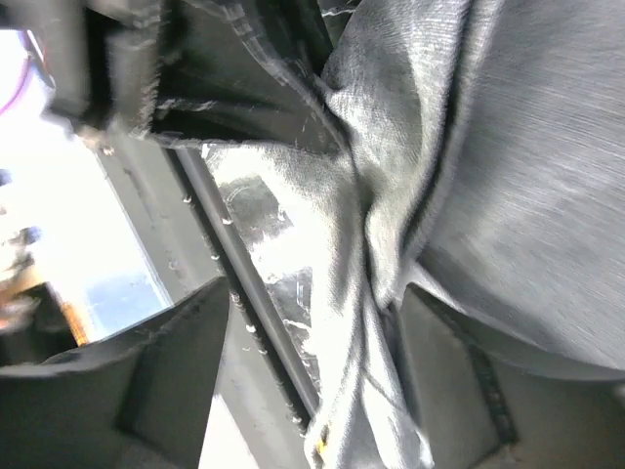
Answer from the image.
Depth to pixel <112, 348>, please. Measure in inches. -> approximately 3.2 inches
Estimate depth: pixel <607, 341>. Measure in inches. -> approximately 5.6 inches
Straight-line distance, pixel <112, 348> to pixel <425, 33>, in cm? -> approximately 13.5 centimeters
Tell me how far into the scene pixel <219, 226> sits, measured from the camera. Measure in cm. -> approximately 28.9 centimeters
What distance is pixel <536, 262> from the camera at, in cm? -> approximately 14.7 centimeters
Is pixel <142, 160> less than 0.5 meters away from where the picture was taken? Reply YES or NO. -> YES
